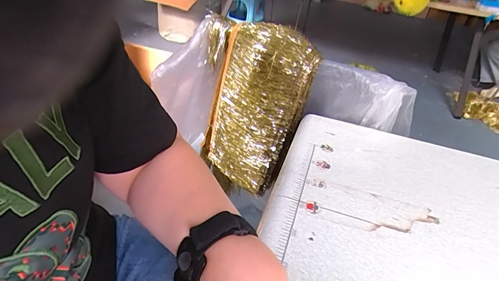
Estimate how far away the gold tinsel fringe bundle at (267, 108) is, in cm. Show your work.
Opposite edges: (270, 23), (227, 193)
Real size ≈ 39.9 cm
Size in pixels = √((270 − 227)² + (193 − 23)²) = 175 px
Focal length ≈ 310 px
Depth = focal length × real size / size in pixels = 310 × 39.9 / 175 = 70.7 cm
